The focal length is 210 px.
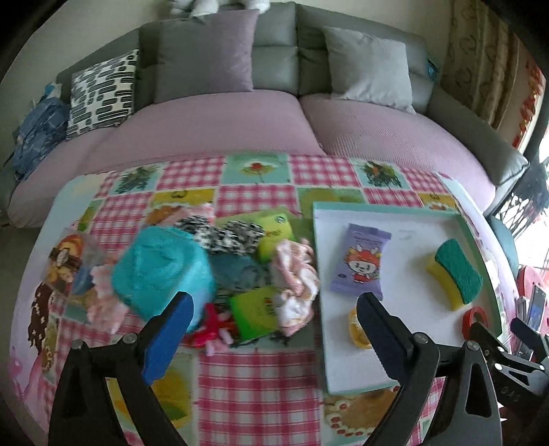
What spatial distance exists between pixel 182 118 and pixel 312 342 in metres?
0.646

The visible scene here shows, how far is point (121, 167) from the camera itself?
0.397 m

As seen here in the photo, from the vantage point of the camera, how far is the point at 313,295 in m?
0.188

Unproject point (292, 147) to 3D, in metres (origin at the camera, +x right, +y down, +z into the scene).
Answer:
(0.042, -0.196, 0.438)

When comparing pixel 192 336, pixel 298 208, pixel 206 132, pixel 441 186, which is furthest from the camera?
pixel 206 132

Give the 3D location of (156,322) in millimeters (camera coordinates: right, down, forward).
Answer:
(-52, 38, 77)

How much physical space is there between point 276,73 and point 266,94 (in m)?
0.167

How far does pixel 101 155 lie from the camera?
1.441 ft

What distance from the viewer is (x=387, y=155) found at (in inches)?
17.36

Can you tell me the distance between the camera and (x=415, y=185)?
0.354m

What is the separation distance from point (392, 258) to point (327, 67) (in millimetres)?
855

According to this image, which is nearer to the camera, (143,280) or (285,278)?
(143,280)

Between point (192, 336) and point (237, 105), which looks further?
point (237, 105)

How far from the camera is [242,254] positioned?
0.705 feet

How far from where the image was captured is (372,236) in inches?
10.08

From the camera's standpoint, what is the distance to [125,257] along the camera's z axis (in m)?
0.156

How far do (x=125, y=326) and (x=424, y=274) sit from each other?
0.396 metres
